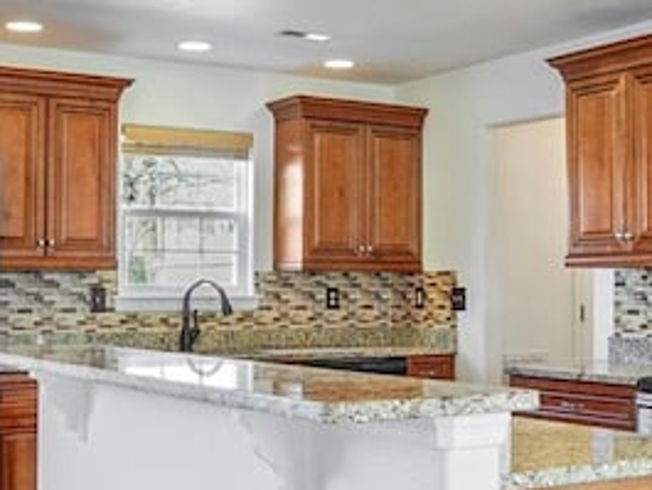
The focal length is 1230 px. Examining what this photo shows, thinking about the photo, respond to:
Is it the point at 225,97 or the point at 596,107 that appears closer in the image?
the point at 596,107

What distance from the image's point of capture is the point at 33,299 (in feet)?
19.8

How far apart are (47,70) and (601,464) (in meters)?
4.37

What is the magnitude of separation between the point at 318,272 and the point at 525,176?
1256 mm

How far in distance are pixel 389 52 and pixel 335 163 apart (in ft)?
2.30

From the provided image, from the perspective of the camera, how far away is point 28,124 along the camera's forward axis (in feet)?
18.7

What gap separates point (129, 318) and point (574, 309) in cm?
254

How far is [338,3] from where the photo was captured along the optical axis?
16.4 ft

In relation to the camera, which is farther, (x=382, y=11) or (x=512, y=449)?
(x=382, y=11)

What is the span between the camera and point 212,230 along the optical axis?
6.63 m

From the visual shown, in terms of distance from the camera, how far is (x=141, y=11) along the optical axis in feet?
17.1

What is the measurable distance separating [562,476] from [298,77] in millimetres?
4917

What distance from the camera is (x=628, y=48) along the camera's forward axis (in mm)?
4787

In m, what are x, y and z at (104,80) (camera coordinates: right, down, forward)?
(-1.01, -0.75, 5.86)

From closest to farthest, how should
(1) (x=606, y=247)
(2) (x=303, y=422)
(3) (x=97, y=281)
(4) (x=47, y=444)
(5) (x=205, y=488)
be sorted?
(2) (x=303, y=422) → (5) (x=205, y=488) → (4) (x=47, y=444) → (1) (x=606, y=247) → (3) (x=97, y=281)

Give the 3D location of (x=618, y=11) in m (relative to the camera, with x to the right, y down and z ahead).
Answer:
(1.21, -0.96, 5.03)

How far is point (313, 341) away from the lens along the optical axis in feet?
22.0

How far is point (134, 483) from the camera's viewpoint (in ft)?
10.4

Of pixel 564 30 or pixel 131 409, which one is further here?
pixel 564 30

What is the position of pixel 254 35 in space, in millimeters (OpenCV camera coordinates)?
(-315, -941, 5684)

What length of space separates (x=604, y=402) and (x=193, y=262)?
106 inches

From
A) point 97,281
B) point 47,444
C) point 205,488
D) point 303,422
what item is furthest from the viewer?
point 97,281

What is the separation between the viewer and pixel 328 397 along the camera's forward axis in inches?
76.9
